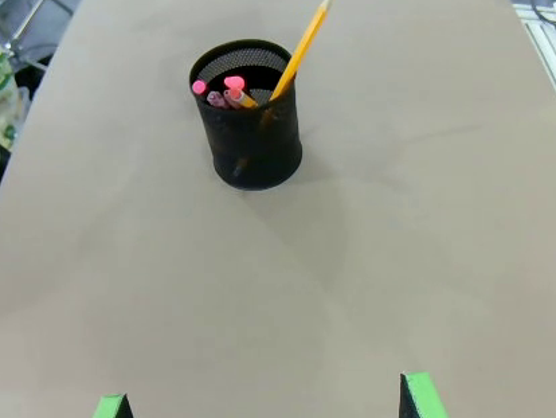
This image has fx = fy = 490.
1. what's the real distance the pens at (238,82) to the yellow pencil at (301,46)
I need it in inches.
2.1 inches
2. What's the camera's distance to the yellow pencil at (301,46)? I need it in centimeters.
34.5 centimeters
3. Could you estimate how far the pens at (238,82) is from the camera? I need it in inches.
13.6 inches
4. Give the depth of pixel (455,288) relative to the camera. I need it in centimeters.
36.2 centimeters
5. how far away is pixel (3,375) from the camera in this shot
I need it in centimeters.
35.1 centimeters
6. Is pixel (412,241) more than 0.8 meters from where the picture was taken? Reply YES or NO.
NO
